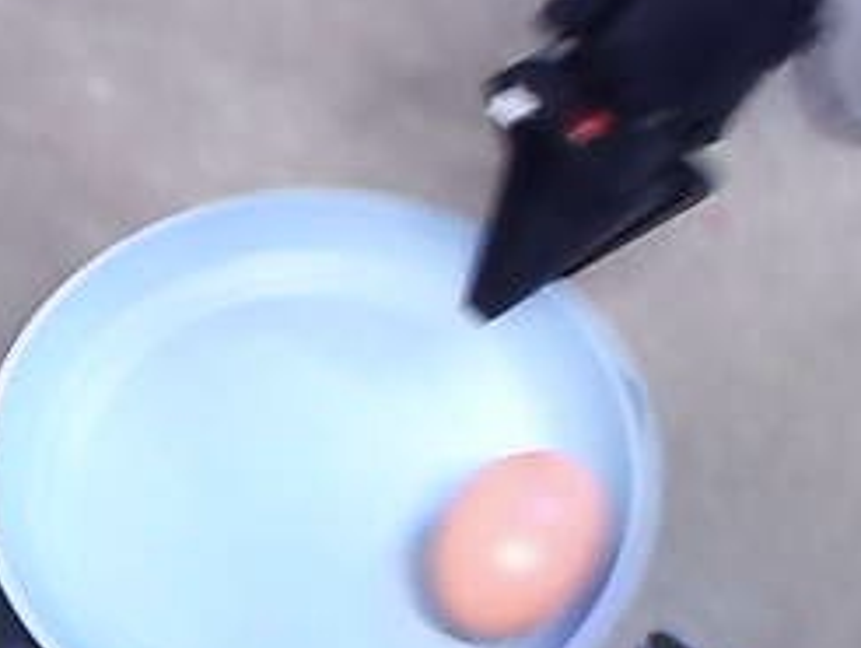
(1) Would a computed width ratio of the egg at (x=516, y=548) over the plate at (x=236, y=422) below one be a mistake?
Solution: No.
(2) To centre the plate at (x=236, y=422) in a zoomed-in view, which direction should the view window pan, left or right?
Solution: Left.
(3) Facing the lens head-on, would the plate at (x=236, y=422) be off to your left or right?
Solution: Right.
